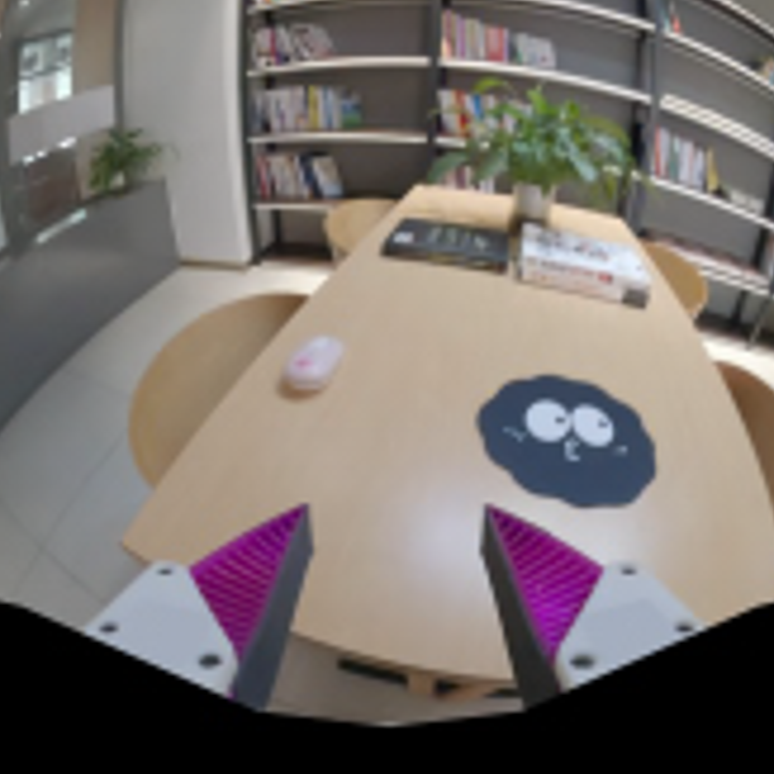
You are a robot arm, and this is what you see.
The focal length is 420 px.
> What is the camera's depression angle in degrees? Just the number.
41
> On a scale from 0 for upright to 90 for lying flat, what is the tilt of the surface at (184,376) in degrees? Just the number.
31
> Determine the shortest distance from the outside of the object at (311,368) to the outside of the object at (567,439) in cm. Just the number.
18.4
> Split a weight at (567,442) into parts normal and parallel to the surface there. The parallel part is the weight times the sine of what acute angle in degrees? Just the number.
0
